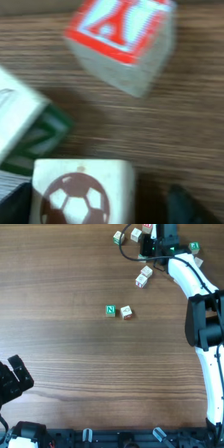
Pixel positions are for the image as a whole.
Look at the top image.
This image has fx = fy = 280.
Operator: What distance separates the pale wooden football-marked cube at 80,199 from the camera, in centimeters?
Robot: 8.1 centimeters or so.
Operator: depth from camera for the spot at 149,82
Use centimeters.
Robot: Maybe 12.0 centimeters.
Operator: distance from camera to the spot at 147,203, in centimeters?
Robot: Close to 11.0 centimeters.
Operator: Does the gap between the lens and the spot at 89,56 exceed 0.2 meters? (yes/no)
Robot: no
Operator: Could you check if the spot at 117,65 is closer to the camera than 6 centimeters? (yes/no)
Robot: no
